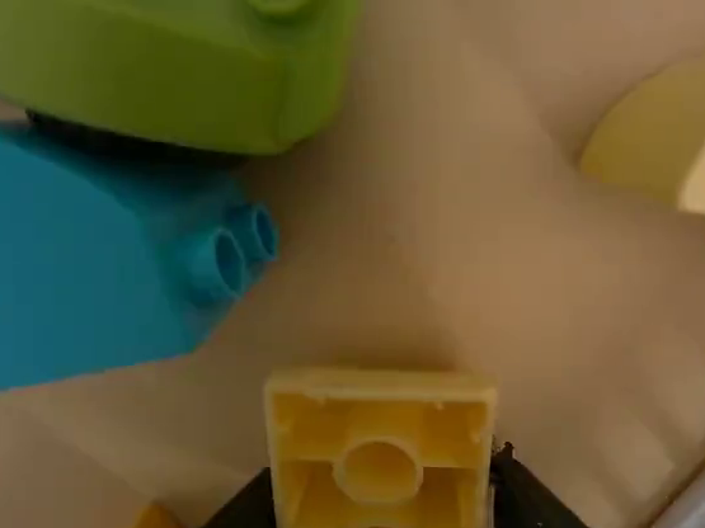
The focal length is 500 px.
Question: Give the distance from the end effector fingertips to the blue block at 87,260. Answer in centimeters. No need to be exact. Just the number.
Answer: 7

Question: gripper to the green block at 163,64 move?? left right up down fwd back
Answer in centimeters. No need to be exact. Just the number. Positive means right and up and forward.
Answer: -2, +7, -1

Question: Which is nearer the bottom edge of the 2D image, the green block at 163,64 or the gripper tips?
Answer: the gripper tips

